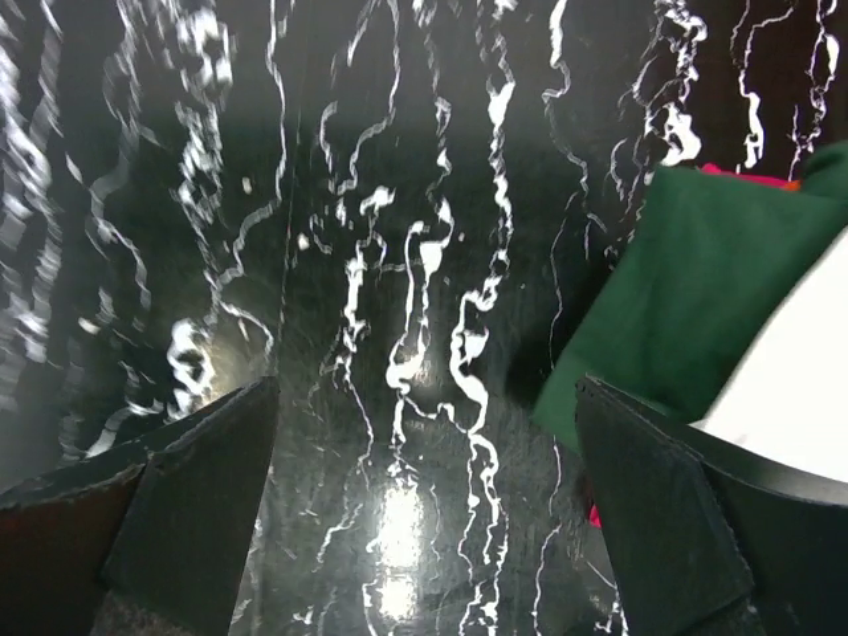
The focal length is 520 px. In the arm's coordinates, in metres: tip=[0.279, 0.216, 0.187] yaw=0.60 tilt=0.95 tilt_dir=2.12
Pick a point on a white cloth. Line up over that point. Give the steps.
White cloth: at (782, 407)
Spot straight below the gripper: (408, 376)
Offset right in the picture ≈ 0.162 m
Offset up in the picture ≈ -0.013 m
Picture right, in the arm's axes = (cos(yaw), sin(yaw)) = (cos(0.60), sin(0.60)) = (0.825, 0.565)
Picture up, in the arm's axes = (-sin(yaw), cos(yaw)) = (-0.565, 0.825)
Move = offset right × picture right + offset up × picture up = 0.162 × (0.825, 0.565) + (-0.013) × (-0.565, 0.825) = (0.141, 0.081) m
Target = tip + move = (0.279, 0.216) + (0.141, 0.081) = (0.420, 0.297) m
Distance to move = √(0.141² + 0.081²) = 0.163 m
Lined up before moving (within 0.02 m)? 0.163 ≥ 0.02, so no
